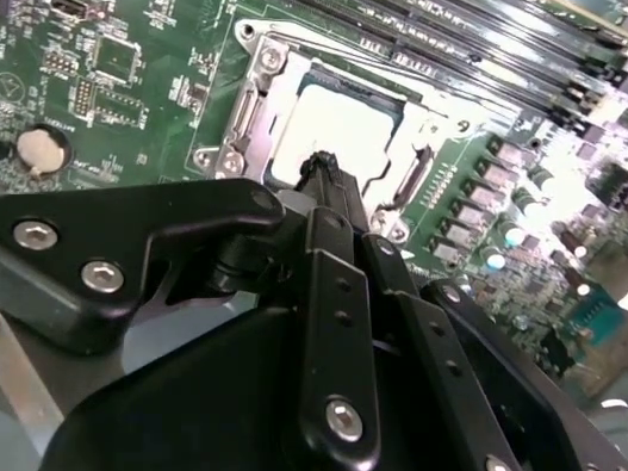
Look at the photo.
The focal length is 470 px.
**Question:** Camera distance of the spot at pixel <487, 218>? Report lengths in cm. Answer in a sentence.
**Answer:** From where the picture was taken, the spot at pixel <487, 218> is about 22.0 cm away.

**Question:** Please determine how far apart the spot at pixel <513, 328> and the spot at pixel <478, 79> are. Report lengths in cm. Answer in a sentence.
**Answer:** A string stretched from the spot at pixel <513, 328> to the spot at pixel <478, 79> would measure 13.5 cm.

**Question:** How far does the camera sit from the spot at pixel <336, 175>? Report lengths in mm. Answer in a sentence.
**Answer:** The z-distance from the camera to the spot at pixel <336, 175> is 158 mm.

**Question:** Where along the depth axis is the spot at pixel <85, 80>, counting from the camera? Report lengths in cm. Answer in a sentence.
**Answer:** The range from the camera to the spot at pixel <85, 80> is 18.9 cm.

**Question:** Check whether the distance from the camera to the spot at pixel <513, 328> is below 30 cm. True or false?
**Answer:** true

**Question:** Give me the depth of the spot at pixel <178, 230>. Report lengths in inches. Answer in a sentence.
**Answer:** From the viewpoint of this photo, the spot at pixel <178, 230> is 3.6 in away.

